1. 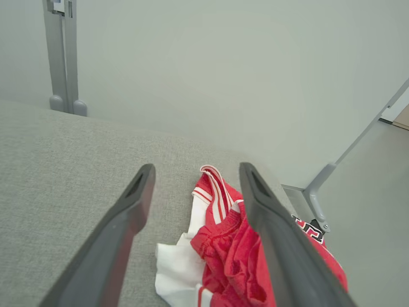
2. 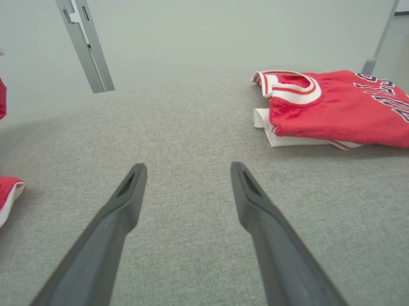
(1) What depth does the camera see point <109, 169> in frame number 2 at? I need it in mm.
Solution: 218 millimetres
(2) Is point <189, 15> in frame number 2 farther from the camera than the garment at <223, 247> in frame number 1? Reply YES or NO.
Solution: YES
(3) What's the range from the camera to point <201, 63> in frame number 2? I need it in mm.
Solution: 714 millimetres
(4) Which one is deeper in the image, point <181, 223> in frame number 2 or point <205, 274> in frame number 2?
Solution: point <181, 223> in frame number 2
